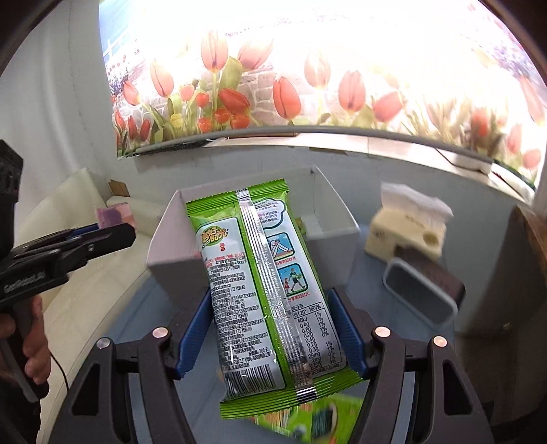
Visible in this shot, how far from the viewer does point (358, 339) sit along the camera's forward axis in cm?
6.9

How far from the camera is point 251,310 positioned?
0.097m

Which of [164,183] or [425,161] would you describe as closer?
[425,161]

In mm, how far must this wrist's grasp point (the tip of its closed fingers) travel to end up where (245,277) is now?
30

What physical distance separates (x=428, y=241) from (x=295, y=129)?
0.358 m

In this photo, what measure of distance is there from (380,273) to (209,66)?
590 millimetres

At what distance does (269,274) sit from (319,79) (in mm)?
426

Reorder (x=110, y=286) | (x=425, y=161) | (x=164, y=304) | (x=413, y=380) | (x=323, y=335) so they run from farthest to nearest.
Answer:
(x=110, y=286), (x=425, y=161), (x=164, y=304), (x=413, y=380), (x=323, y=335)

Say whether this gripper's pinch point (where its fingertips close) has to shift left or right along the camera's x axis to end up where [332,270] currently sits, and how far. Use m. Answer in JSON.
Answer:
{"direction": "right", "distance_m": 0.089}

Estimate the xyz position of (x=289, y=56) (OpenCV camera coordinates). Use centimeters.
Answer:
(4.2, -37.3, 31.8)

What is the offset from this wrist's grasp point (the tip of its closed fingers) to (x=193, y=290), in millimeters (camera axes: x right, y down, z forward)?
(-111, 42, 154)

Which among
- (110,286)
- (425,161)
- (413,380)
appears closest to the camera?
(413,380)

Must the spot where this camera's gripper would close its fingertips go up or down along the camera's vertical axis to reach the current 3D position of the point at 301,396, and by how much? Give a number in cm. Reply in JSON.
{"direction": "down", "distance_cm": 3.9}

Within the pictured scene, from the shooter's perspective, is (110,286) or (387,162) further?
(110,286)

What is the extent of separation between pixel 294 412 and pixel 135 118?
0.873m

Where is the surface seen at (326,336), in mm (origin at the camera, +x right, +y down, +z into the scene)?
(27, 48, 90)

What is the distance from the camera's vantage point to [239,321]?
94 millimetres

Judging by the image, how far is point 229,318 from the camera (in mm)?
95

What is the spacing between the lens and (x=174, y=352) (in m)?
0.064

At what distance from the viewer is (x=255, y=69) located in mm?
358

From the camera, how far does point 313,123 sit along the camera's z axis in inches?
16.23

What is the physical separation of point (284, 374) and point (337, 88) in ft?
1.535

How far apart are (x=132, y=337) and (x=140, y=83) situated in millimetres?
701

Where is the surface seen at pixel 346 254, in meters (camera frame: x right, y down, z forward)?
(0.105, 0.026, 0.273)

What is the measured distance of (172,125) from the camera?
523 millimetres

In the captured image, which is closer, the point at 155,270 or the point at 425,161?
the point at 155,270

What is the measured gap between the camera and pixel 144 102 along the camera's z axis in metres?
0.490
